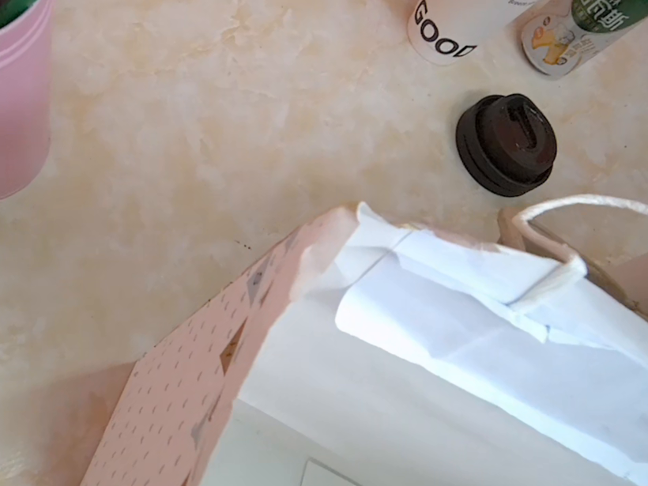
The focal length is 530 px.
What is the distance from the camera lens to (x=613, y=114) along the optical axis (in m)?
0.660

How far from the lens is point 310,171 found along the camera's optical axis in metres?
0.462

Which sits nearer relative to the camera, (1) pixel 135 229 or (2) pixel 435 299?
(2) pixel 435 299

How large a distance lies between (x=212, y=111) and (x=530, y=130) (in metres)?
0.291

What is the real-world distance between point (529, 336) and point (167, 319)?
0.261 metres

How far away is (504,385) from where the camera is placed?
18.7 centimetres

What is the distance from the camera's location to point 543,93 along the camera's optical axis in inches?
24.49

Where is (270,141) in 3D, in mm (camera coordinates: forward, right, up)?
(452, -48, 79)

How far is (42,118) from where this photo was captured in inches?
12.15

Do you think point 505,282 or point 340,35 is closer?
point 505,282

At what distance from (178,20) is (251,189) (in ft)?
0.501

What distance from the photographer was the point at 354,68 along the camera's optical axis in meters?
0.519

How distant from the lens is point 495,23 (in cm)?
51.8

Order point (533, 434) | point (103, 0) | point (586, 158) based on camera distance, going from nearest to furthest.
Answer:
point (533, 434)
point (103, 0)
point (586, 158)

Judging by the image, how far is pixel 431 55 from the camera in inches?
21.90

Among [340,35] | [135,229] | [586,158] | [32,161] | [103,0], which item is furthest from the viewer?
[586,158]

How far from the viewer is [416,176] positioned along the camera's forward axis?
0.513 m

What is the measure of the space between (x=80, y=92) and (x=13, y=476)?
0.867 feet

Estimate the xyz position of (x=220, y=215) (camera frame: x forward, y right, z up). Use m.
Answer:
(0.409, -0.082, 0.020)

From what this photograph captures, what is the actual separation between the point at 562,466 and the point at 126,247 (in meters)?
0.275

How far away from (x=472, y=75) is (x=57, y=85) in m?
0.397

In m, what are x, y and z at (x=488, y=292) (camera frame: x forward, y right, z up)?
(0.144, 0.037, -0.012)

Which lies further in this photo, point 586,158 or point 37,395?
point 586,158
